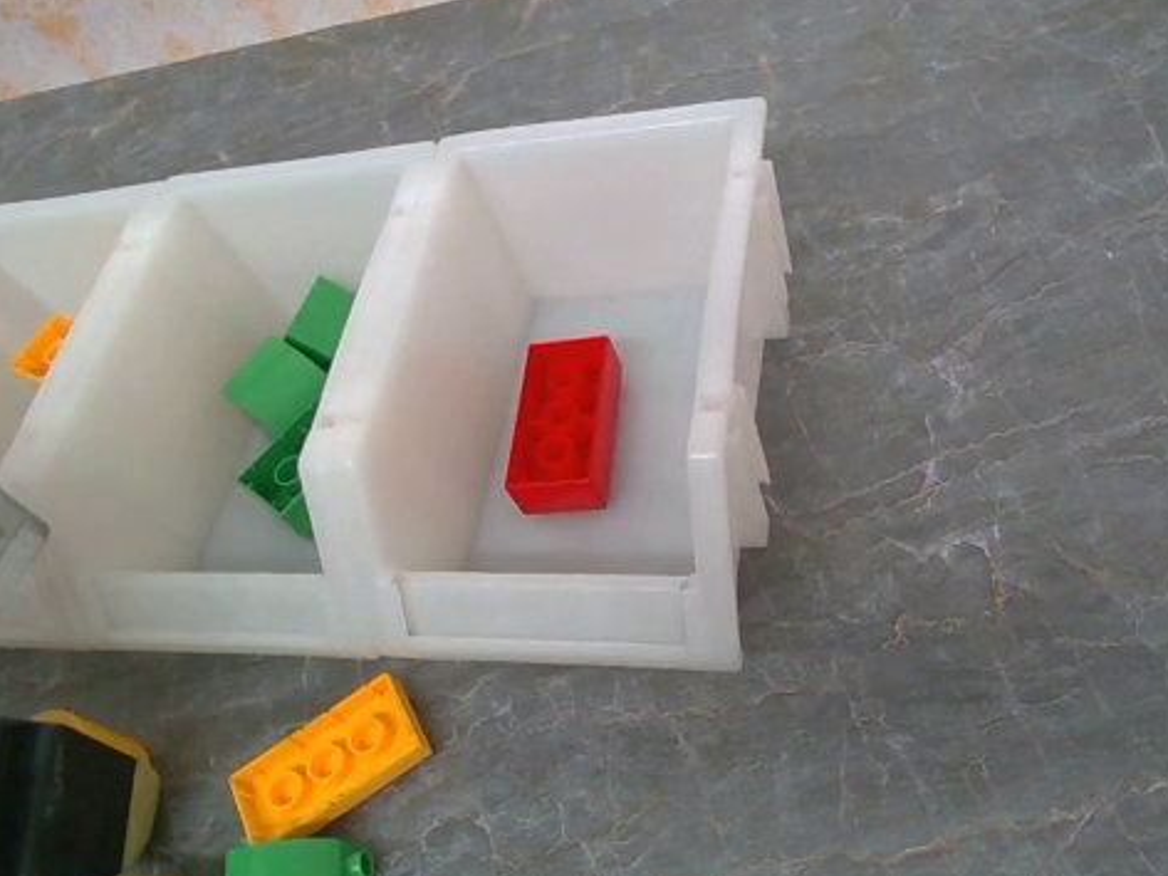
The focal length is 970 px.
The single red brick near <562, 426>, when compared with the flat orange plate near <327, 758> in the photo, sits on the right.
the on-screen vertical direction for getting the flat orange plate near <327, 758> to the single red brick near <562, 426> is up
